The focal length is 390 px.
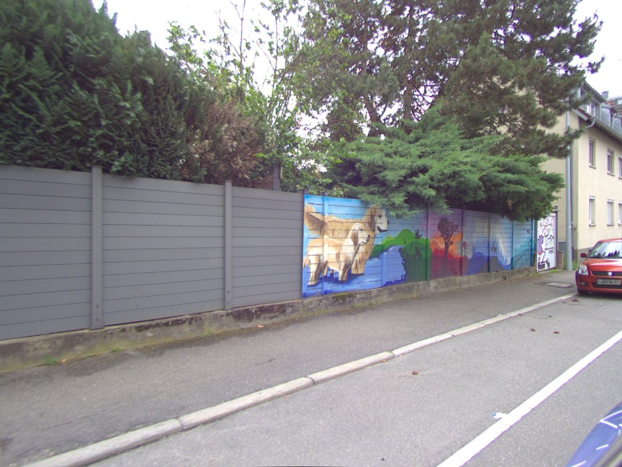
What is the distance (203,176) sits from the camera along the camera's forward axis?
19.5 feet

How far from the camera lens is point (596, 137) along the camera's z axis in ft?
65.5

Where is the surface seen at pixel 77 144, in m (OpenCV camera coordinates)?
(-2.81, -1.03, 4.58)

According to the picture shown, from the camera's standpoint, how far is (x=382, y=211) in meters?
8.33

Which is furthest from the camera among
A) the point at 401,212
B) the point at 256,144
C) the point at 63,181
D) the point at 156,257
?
the point at 401,212

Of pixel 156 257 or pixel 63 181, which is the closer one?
pixel 63 181

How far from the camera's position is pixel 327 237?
7.21 m

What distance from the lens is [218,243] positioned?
5.68m

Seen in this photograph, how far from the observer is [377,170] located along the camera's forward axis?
863 centimetres

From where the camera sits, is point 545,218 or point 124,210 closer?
point 124,210

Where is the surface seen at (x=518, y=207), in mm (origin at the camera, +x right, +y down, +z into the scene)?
(5857, -714, 11016)

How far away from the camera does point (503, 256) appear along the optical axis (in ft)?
41.7

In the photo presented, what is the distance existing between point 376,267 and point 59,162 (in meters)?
5.95

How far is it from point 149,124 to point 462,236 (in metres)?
8.66

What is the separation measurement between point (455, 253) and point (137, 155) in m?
8.47

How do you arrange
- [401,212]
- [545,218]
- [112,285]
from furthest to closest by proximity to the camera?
[545,218], [401,212], [112,285]

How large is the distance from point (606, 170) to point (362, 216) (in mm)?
20252

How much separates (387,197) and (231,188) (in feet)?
11.4

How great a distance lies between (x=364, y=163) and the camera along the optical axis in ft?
28.4

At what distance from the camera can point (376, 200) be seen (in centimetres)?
779

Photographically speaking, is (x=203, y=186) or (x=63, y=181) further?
(x=203, y=186)

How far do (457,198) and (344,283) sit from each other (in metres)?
5.00

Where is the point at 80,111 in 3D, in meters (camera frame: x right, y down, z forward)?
(-2.63, -1.34, 4.34)
